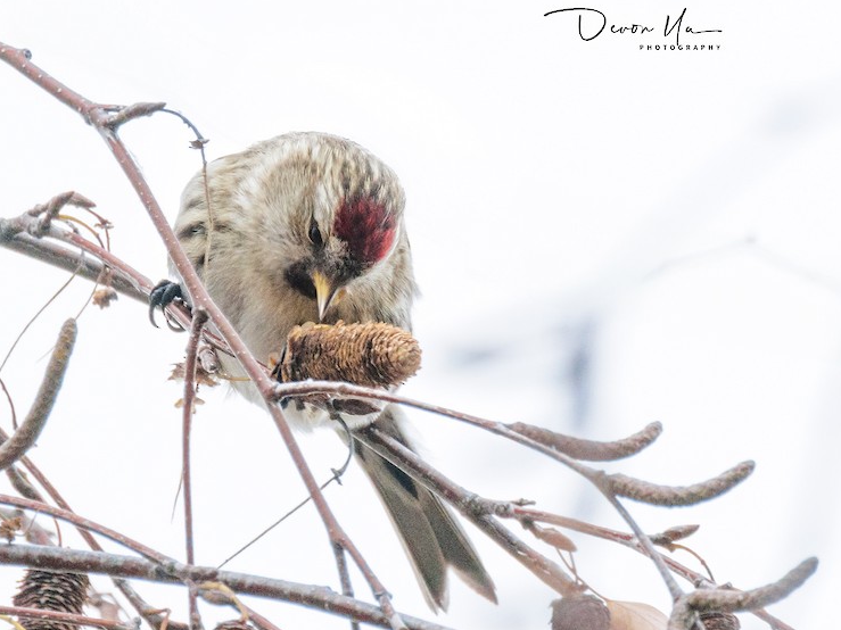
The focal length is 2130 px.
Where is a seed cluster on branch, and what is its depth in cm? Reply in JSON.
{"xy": [348, 354], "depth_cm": 43.6}
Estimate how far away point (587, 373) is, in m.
0.34
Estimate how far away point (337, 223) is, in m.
0.64
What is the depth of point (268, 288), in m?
0.65
